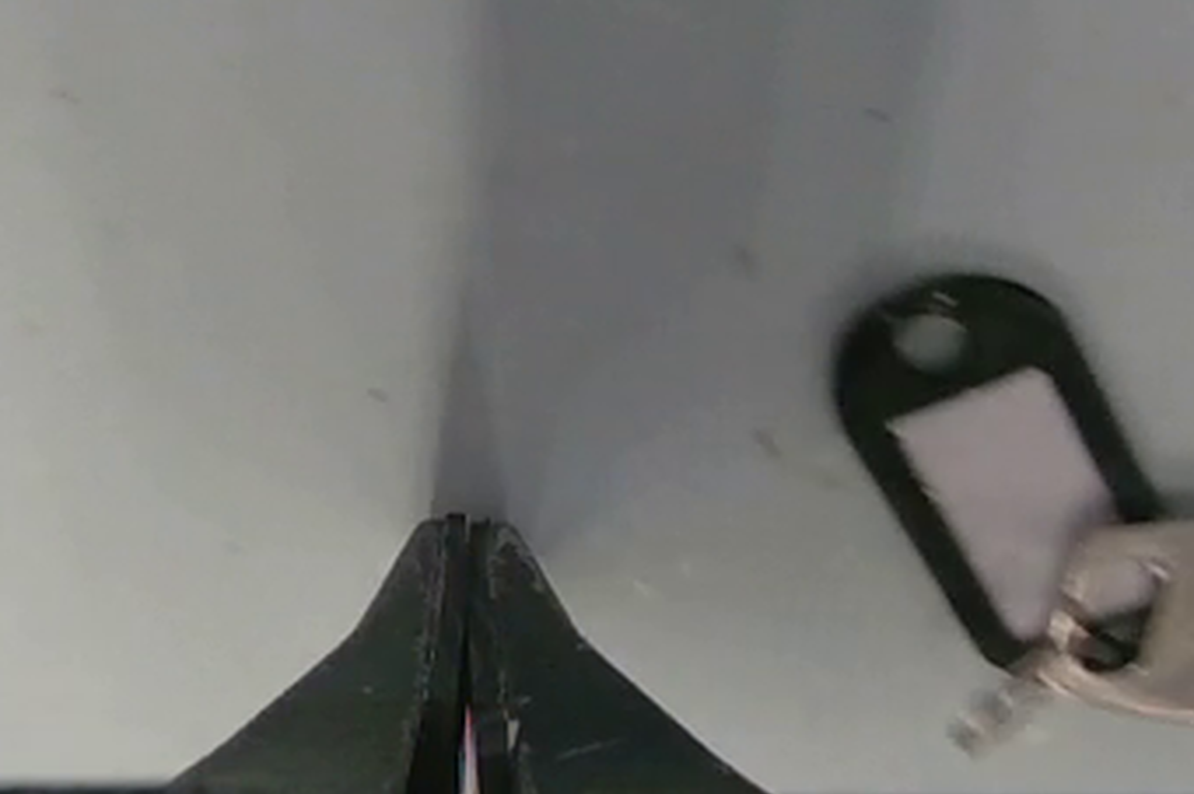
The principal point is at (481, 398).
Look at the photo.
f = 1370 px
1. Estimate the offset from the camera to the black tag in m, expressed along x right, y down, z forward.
(0.045, 0.002, 0.123)
